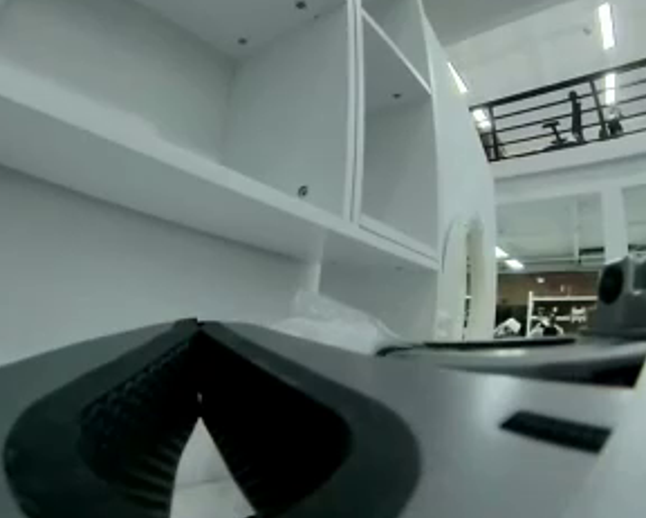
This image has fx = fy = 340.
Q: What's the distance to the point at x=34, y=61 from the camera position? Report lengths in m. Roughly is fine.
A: 0.26 m
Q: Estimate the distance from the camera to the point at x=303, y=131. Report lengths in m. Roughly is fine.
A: 0.42 m
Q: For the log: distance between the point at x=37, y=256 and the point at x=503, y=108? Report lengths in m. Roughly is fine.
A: 5.47 m
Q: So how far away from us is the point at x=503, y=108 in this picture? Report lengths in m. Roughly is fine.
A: 4.51 m
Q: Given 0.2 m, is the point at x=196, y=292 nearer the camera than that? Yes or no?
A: no
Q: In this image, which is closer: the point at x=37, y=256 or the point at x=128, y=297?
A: the point at x=37, y=256
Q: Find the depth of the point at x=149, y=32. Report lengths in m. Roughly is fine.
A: 0.39 m
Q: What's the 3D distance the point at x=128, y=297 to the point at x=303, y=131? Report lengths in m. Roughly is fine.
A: 0.33 m
